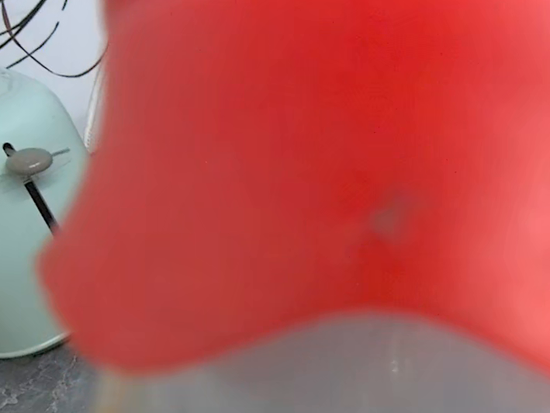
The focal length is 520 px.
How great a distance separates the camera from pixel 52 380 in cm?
44.5

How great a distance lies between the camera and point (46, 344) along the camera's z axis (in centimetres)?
44.7

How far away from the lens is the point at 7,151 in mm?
402

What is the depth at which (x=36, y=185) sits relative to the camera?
41.6 centimetres
